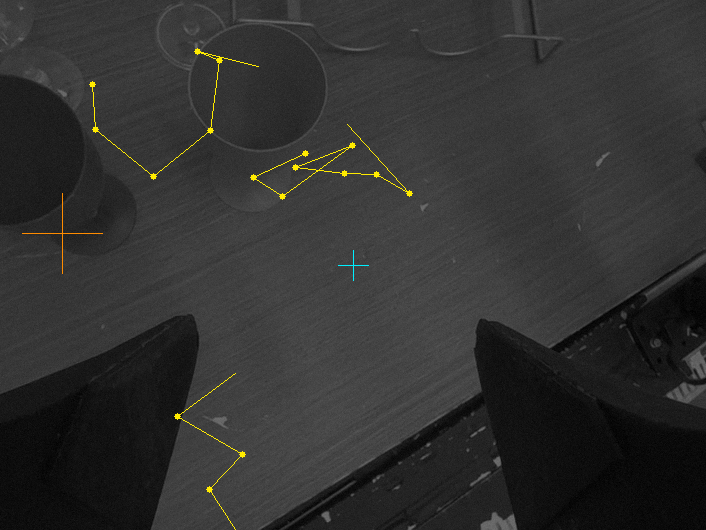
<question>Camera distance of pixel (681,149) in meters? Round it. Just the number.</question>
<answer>0.58</answer>
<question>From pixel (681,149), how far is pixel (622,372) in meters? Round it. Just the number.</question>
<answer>0.29</answer>
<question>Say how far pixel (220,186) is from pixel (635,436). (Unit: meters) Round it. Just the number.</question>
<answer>0.41</answer>
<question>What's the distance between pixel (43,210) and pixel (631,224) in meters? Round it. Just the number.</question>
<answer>0.58</answer>
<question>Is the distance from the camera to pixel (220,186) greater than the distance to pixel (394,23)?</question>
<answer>nope</answer>
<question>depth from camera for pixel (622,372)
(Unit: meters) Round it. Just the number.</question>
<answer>0.52</answer>
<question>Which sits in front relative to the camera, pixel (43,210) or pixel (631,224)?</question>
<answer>pixel (43,210)</answer>
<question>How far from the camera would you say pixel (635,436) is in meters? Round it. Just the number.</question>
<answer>0.07</answer>
